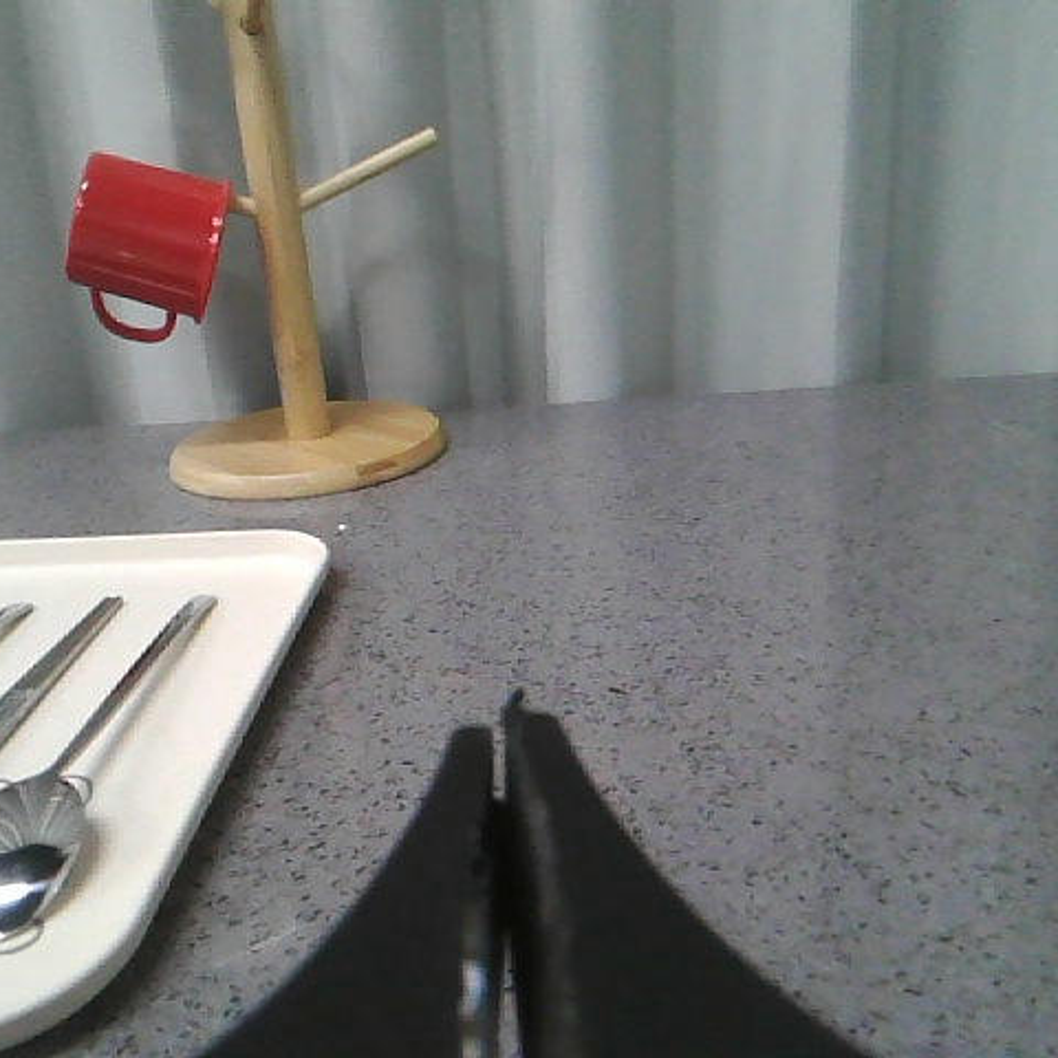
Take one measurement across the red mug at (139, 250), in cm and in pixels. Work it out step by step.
True size: about 6.7 cm
Edges: (69, 234), (215, 269)
Apparent size = sqrt((215 - 69)^2 + (269 - 234)^2) = 150 px
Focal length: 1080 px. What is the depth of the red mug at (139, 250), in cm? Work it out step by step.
Depth = focal length * true size / apparent size = 1080 * 6.7 / 150 = 48.2 cm
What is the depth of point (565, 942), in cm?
7.3
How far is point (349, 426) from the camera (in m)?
0.608
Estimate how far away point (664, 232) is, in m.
0.643
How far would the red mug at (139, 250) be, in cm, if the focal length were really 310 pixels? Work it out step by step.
Depth = focal length * true size / apparent size = 310 * 6.7 / 150 = 13.8 cm
